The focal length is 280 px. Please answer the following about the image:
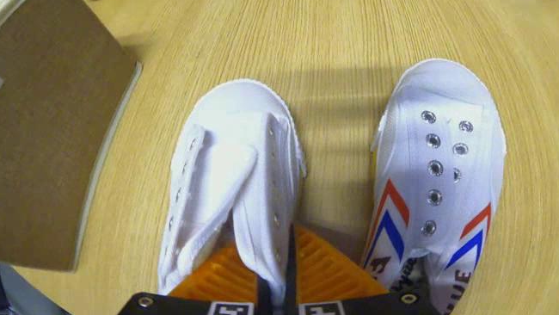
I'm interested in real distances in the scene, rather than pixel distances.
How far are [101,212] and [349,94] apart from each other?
0.242 meters

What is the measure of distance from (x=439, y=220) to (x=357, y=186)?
70 mm

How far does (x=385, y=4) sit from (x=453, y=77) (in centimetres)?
15.3

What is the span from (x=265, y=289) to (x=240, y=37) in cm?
25.4

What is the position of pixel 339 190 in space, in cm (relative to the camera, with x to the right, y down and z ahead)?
(4.0, 2.6, 18.6)

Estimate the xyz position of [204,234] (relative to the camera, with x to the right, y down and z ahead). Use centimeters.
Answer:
(-3.2, 3.9, 11.4)

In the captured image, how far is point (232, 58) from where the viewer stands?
0.247 metres

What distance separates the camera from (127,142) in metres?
0.233

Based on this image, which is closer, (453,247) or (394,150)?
(453,247)

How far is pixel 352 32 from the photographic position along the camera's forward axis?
234 millimetres

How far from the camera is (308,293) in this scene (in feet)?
0.297

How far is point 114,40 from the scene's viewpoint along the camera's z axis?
214 mm

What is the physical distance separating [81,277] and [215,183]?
205 mm

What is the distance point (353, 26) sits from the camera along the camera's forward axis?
236 millimetres

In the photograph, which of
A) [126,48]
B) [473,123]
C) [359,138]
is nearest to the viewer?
[473,123]

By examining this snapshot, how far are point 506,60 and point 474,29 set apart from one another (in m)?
0.052

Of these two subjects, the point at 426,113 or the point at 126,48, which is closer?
the point at 426,113

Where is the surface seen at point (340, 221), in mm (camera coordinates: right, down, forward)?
(39, 49, 178)

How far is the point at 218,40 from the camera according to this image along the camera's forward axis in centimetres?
26.1

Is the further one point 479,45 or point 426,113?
point 479,45

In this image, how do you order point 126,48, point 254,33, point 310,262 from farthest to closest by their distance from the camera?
point 126,48 → point 254,33 → point 310,262

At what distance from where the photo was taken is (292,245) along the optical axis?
128mm

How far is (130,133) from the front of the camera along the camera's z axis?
236 mm
